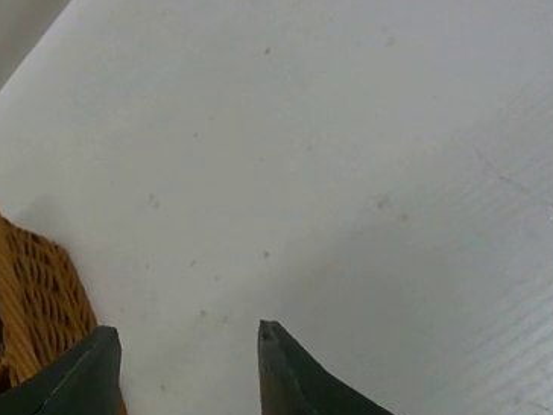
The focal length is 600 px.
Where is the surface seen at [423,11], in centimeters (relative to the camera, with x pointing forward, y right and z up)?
(28.6, 6.5, 8.8)

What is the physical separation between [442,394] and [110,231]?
0.22 meters

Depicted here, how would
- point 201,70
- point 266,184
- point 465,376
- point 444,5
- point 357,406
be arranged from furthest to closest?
point 201,70
point 266,184
point 444,5
point 465,376
point 357,406

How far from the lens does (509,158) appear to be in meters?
0.24

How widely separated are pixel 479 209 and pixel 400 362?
0.216 feet

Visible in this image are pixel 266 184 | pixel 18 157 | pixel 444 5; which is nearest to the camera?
pixel 444 5

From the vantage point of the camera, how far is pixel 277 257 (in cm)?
28.4

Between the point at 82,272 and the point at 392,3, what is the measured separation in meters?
0.23

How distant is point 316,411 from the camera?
8.6cm

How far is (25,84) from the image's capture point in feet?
1.62

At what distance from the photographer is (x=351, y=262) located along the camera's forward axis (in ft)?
0.86

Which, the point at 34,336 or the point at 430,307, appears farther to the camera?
the point at 34,336

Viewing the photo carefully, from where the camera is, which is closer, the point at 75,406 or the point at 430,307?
the point at 75,406

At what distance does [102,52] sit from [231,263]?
224 millimetres

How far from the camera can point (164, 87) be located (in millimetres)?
379

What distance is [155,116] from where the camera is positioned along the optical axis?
0.37m

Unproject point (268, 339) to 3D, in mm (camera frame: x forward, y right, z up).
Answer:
(127, -2, -28)

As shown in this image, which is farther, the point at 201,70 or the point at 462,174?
the point at 201,70

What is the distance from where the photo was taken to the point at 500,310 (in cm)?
22.0

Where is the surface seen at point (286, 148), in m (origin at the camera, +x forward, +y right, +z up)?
(0.304, 0.004, 0.029)

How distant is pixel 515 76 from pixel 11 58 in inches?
17.33

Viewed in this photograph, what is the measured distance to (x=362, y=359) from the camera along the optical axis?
24.2 cm

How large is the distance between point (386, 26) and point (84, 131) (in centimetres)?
22.4
